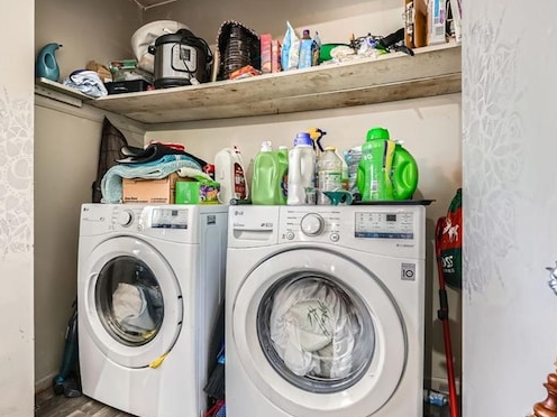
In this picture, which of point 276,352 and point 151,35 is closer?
point 276,352

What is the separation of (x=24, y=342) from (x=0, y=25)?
1274 millimetres

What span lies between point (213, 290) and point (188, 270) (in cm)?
18

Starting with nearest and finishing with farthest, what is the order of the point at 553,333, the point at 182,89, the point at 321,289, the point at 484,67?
the point at 553,333 < the point at 484,67 < the point at 321,289 < the point at 182,89

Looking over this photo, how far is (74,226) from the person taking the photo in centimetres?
184

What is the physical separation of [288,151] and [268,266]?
53 cm

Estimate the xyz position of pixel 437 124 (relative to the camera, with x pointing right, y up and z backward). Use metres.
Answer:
(0.80, 0.42, -1.75)

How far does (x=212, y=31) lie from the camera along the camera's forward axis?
2.18 m

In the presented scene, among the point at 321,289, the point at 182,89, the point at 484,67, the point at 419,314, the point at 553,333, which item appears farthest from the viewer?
the point at 182,89

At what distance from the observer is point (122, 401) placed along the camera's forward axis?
1.44 meters

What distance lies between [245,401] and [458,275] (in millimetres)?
957

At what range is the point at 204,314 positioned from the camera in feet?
4.53

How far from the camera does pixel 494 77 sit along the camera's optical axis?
81 centimetres

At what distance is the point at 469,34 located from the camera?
3.21 feet

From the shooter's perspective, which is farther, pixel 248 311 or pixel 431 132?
pixel 431 132

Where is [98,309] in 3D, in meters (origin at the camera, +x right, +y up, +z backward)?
(-0.86, -0.48, -1.51)

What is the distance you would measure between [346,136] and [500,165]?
3.88 feet

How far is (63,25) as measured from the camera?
1760mm

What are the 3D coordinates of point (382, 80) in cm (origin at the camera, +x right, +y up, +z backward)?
(48, 60, -159)

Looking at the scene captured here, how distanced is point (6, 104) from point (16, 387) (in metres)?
1.15

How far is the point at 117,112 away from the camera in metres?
2.07

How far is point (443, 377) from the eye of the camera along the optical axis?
5.56 ft
